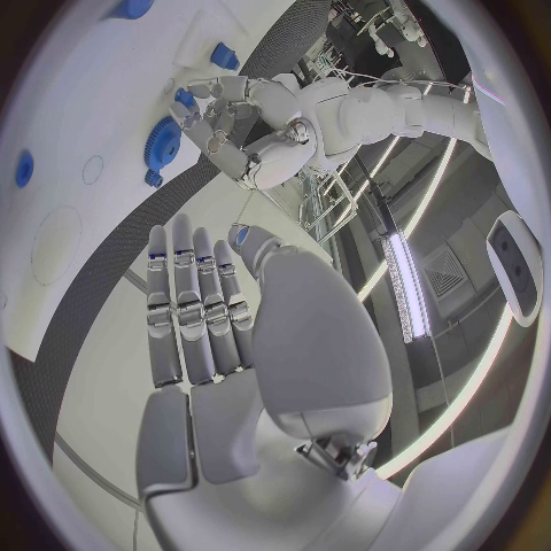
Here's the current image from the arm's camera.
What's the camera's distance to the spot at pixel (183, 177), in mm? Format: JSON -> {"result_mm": 286}
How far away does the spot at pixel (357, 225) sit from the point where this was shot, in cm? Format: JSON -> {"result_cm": 258.0}
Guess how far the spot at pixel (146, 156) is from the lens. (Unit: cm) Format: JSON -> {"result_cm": 13.1}
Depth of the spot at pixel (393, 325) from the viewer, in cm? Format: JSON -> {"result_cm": 165.5}
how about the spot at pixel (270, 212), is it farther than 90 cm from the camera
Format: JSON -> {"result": true}
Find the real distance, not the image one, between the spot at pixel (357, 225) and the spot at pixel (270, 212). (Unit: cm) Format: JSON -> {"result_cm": 214.2}
